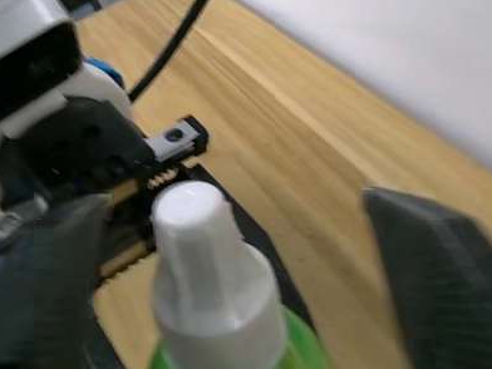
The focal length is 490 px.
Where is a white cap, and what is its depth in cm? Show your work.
Position in the image: (215, 289)
Edge pixels: (154, 299), (273, 273)
Apparent size = sqrt((273 - 154)^2 + (299 - 273)^2) = 122 px
Real size: about 2.3 cm
Depth = focal length * real size / apparent size = 490 * 2.3 / 122 = 9.2 cm
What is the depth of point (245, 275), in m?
0.091
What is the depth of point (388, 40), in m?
0.329
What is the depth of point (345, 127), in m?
0.339
